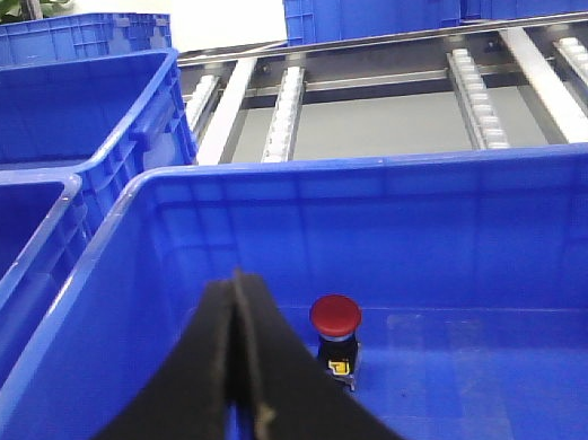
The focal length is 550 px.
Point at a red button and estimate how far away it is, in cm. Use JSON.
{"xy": [335, 315], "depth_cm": 42.7}
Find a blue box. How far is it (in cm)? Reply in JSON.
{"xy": [87, 34], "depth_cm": 157.1}
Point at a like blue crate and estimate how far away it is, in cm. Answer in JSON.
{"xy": [103, 119], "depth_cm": 85.3}
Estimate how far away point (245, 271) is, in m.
0.52
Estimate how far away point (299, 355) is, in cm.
8.2
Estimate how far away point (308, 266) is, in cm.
50.6
